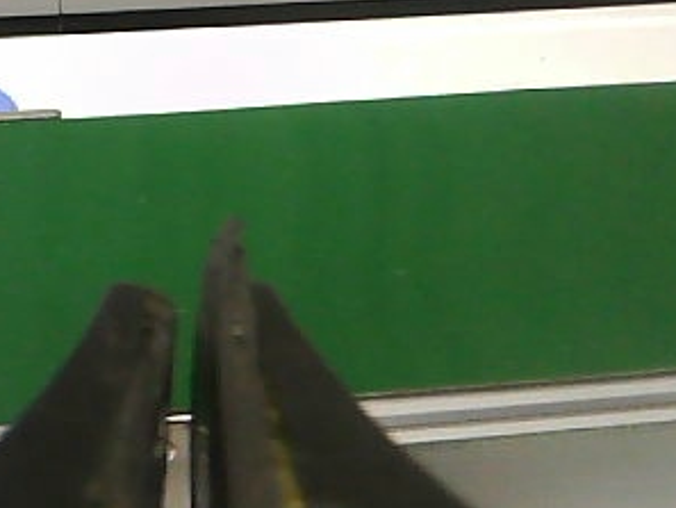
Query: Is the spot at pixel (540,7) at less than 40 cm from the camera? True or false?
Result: False
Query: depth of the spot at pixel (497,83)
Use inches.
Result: The camera is 23.5 in from the spot at pixel (497,83).
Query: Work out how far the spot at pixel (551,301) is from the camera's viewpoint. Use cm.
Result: About 37.9 cm.
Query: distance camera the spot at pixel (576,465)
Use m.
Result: 0.424 m, roughly.
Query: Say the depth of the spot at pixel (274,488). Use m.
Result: I'd estimate 0.080 m.
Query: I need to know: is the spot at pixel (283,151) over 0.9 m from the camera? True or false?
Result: False
